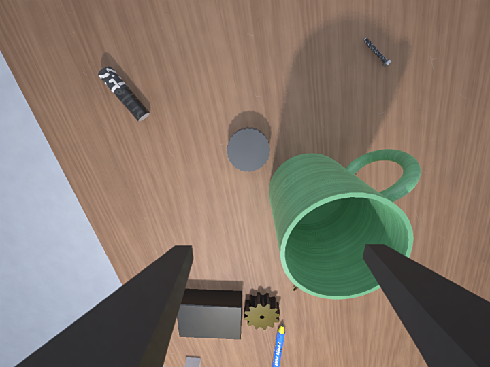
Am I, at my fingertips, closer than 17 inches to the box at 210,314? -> yes
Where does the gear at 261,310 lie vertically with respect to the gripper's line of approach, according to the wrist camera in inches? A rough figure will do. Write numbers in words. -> eight inches down
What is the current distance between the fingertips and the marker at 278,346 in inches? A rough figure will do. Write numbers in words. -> thirteen inches
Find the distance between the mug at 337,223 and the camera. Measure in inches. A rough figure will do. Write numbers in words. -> nine inches
